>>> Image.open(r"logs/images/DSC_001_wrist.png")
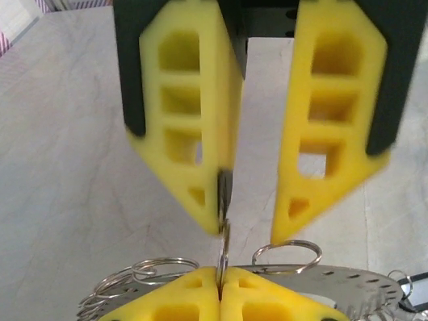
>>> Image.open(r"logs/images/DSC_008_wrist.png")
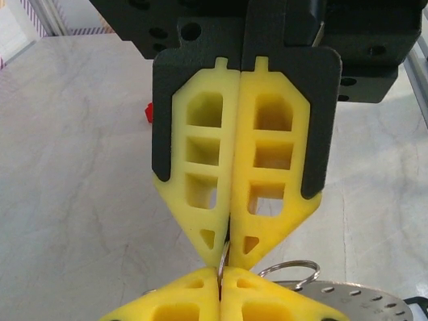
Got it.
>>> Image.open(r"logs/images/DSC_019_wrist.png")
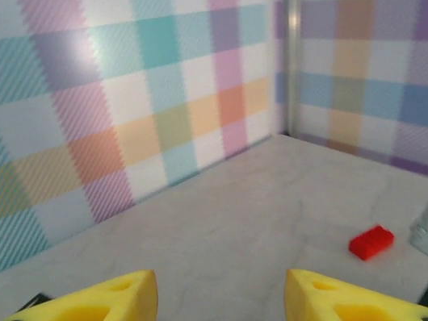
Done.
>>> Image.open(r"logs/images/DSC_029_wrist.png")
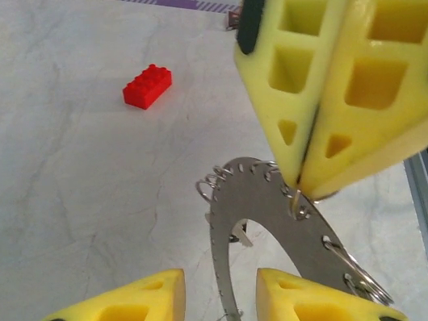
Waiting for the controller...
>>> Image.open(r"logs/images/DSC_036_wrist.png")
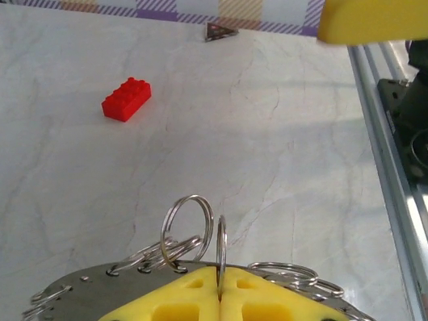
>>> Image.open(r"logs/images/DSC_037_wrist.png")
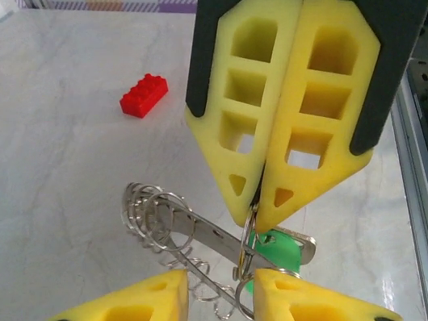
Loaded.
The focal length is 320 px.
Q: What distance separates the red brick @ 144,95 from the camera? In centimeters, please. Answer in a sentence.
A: The red brick @ 144,95 is at a depth of 40.2 centimeters.
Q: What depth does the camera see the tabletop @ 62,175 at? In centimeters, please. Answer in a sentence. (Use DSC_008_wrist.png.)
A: From where the picture was taken, the tabletop @ 62,175 is about 36.9 centimeters away.
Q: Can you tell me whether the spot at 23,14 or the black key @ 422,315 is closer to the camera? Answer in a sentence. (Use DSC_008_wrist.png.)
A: Comparing how far the spot at 23,14 and the black key @ 422,315 are from the camera, the nearer is the black key @ 422,315.
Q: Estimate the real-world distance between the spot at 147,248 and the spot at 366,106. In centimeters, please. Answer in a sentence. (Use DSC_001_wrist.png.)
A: The spot at 366,106 lies at a distance from the spot at 147,248 of about 24.4 centimeters.
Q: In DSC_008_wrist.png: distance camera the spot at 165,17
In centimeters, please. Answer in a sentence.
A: From where the picture was taken, the spot at 165,17 is about 10.3 centimeters away.
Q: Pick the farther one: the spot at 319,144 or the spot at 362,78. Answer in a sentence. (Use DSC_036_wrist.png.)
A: As for the spot at 319,144 and the spot at 362,78, the farther away is the spot at 362,78.
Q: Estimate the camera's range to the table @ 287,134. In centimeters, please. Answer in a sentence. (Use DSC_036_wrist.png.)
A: The camera is separated from the table @ 287,134 by 38.4 centimeters.
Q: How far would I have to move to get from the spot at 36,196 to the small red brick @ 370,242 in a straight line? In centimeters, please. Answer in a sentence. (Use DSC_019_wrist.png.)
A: The 3D distance between the spot at 36,196 and the small red brick @ 370,242 comes to 54.5 centimeters.
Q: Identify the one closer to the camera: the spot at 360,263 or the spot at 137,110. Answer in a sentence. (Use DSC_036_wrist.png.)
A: Of the two, the spot at 360,263 and the spot at 137,110, the one nearest the camera is the spot at 360,263.
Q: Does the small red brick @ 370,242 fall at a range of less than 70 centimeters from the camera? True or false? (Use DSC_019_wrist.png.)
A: true
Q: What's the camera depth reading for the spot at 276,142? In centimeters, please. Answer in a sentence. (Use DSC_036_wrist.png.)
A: In camera coordinates, the spot at 276,142 has a depth of 37.3 centimeters.
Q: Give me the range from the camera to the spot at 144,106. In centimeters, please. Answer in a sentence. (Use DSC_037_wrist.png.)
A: The depth of the spot at 144,106 is 39.8 centimeters.
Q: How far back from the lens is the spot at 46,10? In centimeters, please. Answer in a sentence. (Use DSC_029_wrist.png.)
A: The spot at 46,10 sits 57.1 centimeters from the camera.
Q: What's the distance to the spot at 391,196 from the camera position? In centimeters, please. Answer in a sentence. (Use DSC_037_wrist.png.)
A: Along the camera's viewing axis, the spot at 391,196 is 29.6 centimeters out.
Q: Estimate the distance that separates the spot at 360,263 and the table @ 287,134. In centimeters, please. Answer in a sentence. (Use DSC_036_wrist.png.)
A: The distance separating the spot at 360,263 and the table @ 287,134 is roughly 17.2 centimeters.
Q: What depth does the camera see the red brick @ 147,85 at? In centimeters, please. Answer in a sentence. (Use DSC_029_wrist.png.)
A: The estimated depth of the red brick @ 147,85 from the camera is 38.4 centimeters.
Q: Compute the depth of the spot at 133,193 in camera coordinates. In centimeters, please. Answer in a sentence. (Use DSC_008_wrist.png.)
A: The distance from the camera to the spot at 133,193 is 33.1 centimeters.
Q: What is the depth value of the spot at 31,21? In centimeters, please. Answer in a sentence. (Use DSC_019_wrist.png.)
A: The spot at 31,21 has a depth from the camera of 47.4 centimeters.
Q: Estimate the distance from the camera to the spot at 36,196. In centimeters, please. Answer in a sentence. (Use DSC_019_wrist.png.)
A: From where the picture was taken, the spot at 36,196 is about 54.2 centimeters away.
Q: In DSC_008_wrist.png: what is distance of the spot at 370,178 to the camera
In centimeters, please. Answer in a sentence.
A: The depth of the spot at 370,178 is 30.0 centimeters.
